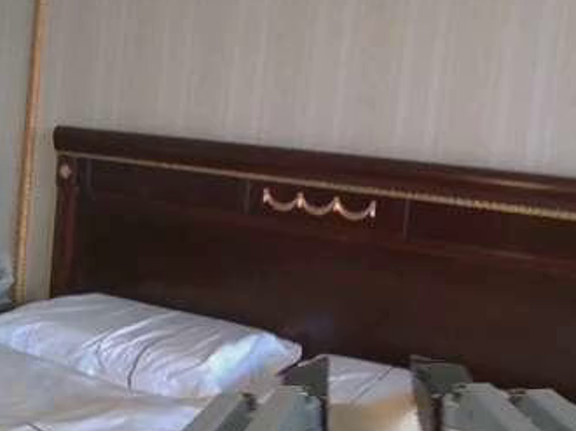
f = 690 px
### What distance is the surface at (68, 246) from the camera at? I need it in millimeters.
2308 mm

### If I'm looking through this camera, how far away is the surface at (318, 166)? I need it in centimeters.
188.1 cm

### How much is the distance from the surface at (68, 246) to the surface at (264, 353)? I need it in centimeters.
84.3 cm

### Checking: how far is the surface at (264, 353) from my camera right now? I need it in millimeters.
1846 mm

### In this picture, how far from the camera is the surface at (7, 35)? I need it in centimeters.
251.6 cm

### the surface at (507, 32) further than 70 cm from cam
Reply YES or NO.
YES

